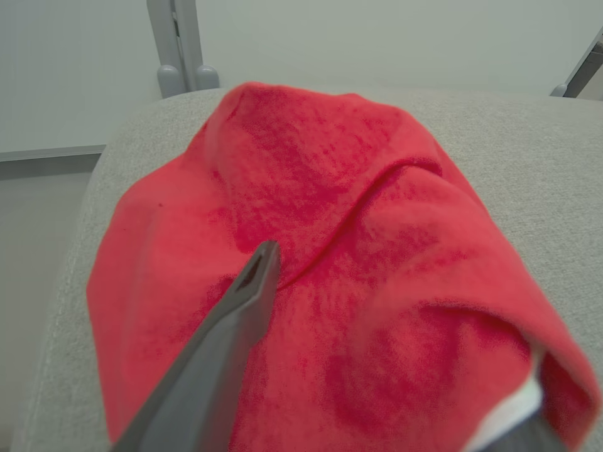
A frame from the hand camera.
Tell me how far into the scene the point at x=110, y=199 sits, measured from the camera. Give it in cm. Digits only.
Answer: 22.4
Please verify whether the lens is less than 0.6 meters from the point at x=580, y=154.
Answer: Yes
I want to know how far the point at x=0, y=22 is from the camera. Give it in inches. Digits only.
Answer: 18.5
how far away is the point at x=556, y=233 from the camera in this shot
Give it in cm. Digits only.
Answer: 20.0
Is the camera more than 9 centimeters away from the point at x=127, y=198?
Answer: Yes
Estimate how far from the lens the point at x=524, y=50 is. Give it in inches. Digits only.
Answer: 27.8
